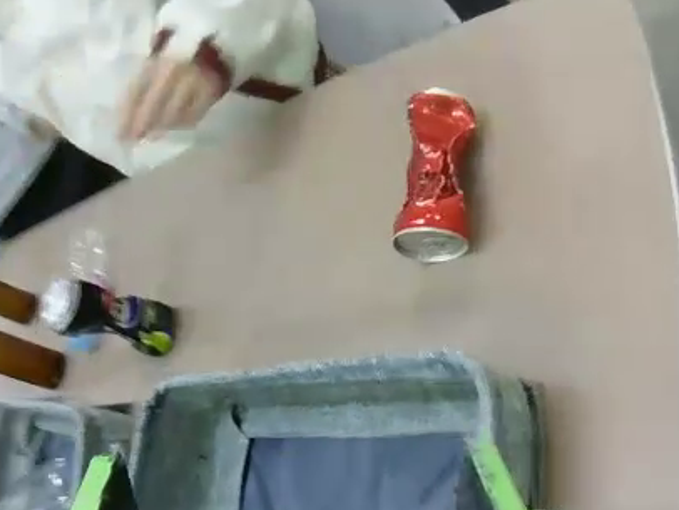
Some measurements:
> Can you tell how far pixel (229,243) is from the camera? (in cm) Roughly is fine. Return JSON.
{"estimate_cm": 60}
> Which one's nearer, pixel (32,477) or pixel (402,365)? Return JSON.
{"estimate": "pixel (402,365)"}
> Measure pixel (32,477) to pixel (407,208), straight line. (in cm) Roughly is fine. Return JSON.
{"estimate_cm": 56}
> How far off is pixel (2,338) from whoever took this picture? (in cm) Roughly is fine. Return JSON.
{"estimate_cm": 68}
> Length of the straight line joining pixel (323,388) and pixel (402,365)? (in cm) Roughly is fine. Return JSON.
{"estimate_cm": 9}
